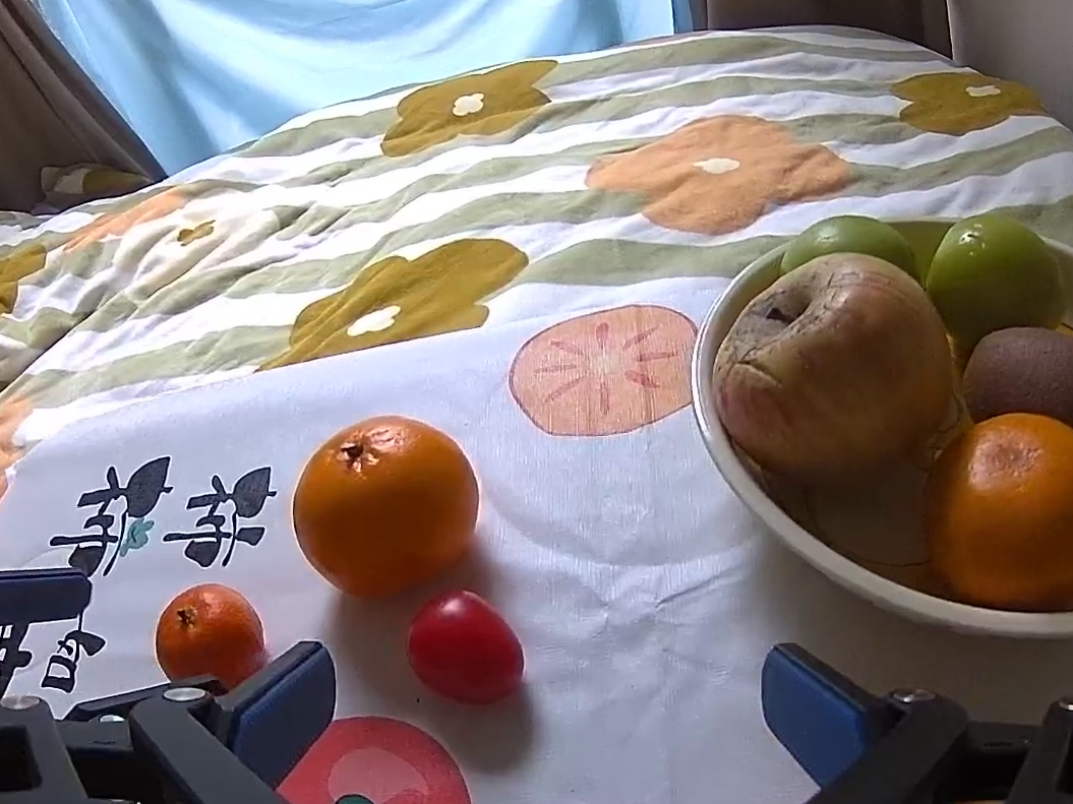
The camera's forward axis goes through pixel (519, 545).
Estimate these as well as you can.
Operator: Camera-frame coordinates of the kiwi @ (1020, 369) (x right, y forward, z up), in cm?
Robot: (15.1, 20.2, 3.2)
Operator: The camera defines the axes x right, y forward, z up. What's the position of the pear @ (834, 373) relative to it in cm?
Robot: (7.6, 18.6, 2.6)
